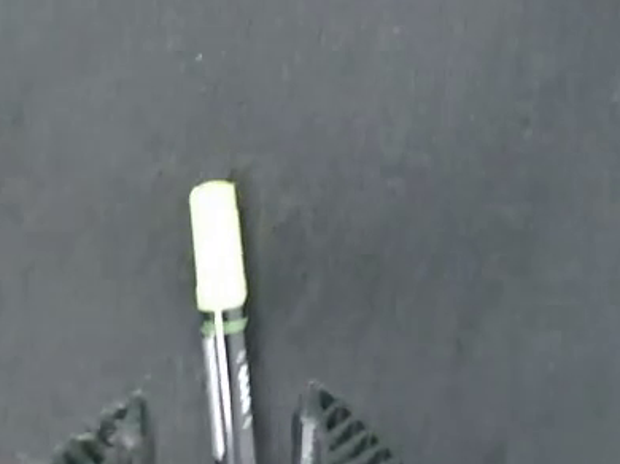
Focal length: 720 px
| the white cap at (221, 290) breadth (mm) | 10 |
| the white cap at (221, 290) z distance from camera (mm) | 161 |
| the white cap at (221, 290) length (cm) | 2.8 |
